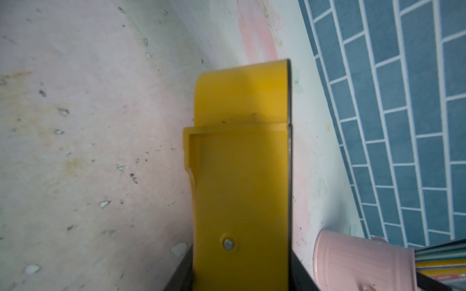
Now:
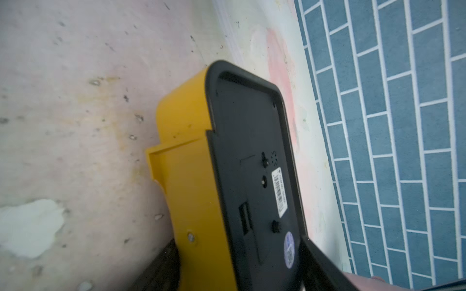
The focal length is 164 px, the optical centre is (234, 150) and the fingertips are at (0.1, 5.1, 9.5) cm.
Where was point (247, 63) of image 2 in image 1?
[206, 26]
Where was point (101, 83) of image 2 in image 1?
[7, 81]
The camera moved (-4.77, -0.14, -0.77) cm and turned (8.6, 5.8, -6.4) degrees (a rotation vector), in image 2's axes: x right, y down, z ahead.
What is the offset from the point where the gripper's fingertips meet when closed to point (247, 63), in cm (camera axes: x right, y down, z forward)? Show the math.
Same point in image 1: (206, 26)
Lens distortion: small
Without the rotation = (206, 26) rotated by (-8.6, -5.8, 6.4) degrees = (204, 56)
Shift in x = 204 - 247 = -43 px
Pixels from centre = 204 - 234 = -30 px
Depth = (focal length * move right - pixels from centre * move ahead) / shift = (164 * (-4.77) - (-30) * (-0.77)) / (-43) = (-782.28 - 23.1) / (-43) = -805.38 / (-43) = 18.7 cm
Right of the camera ≈ 1.5 cm
Down from the camera ≈ -9.2 cm
From the fingertips = (right, down, depth) - fingertips = (1.5, -9.2, 18.7) - (0.1, 5.1, 9.5) = (1.4, -14.3, 9.2) cm
Is that point where the fingertips would close? no
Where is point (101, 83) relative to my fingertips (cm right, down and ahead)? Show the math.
Same point in image 1: (7, 81)
Lens distortion: small
Without the rotation = (7, 81) rotated by (-8.6, -5.8, 6.4) degrees = (-21, 73)
Shift in x = -21 - 101 = -122 px
Pixels from centre = -21 - 234 = -255 px
Depth = (focal length * move right - pixels from centre * move ahead) / shift = (164 * (-4.77) - (-255) * (-0.77)) / (-122) = (-782.28 - 196.35) / (-122) = -978.63 / (-122) = 8.0 cm
Right of the camera ≈ -6.6 cm
Down from the camera ≈ -3.1 cm
From the fingertips = (right, down, depth) - fingertips = (-6.6, -3.1, 8.0) - (0.1, 5.1, 9.5) = (-6.7, -8.2, -1.5) cm
Is that point where the fingertips would close? no
